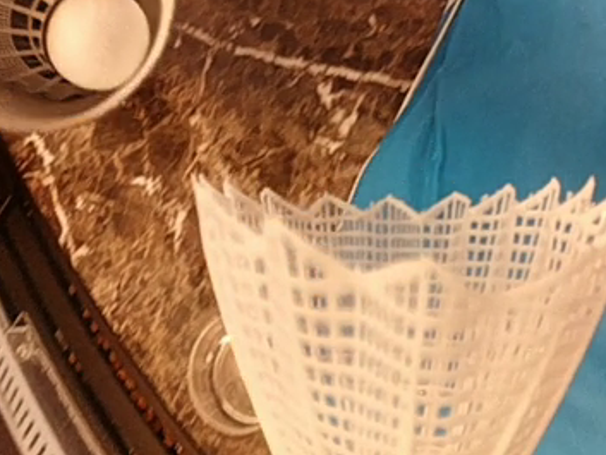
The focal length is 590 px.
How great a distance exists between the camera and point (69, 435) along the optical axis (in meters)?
0.359

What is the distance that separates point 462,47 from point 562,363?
0.857 ft

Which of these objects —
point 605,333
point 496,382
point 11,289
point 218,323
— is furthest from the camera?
point 11,289

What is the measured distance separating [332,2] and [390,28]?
54 millimetres

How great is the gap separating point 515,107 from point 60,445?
0.351 m

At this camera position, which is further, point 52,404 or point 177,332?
point 52,404

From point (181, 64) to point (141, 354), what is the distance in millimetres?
210

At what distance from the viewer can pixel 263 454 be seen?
293 millimetres

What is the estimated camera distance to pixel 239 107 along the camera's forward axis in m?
0.379

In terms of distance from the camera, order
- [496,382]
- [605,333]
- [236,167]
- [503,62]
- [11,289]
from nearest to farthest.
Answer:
1. [496,382]
2. [605,333]
3. [503,62]
4. [236,167]
5. [11,289]

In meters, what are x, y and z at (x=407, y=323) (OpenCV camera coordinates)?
(0.009, 0.009, 0.051)

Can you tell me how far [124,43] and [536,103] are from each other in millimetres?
207

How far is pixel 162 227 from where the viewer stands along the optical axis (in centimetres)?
37.7

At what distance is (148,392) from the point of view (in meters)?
0.342

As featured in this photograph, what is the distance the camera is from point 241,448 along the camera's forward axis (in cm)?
30.1

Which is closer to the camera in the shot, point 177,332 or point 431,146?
point 431,146

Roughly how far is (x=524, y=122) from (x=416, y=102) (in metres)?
0.061

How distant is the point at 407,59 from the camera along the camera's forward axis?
12.92 inches

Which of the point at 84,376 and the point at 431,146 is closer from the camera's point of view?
the point at 431,146

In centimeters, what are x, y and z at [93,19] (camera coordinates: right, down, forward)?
(-5.2, -4.9, 13.2)

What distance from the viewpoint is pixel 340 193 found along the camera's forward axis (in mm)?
321

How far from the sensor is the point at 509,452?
0.062 m

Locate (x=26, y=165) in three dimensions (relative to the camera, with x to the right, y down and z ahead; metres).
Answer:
(-0.246, -0.050, 0.483)
